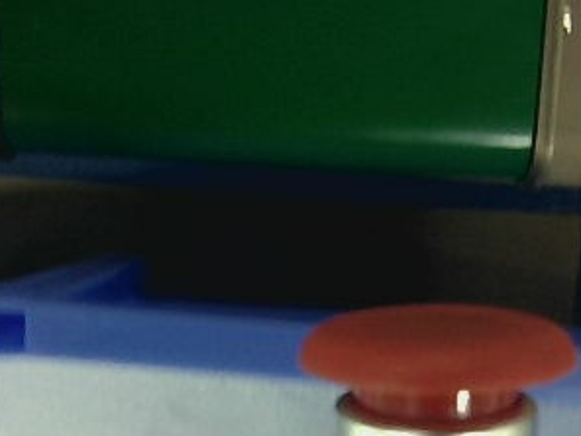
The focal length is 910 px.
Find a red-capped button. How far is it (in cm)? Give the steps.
Location: (421, 366)
Edge pixels: (301, 365), (574, 365)
Span in the image = 574 - 301 = 273 px
Real span ≈ 4.1 cm
Distance from the camera = focal length * real span / span in the image = 910 * 4.1 / 273 = 13.7 cm
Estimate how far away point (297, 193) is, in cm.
32.6
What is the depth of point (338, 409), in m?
0.132
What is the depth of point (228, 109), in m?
0.252
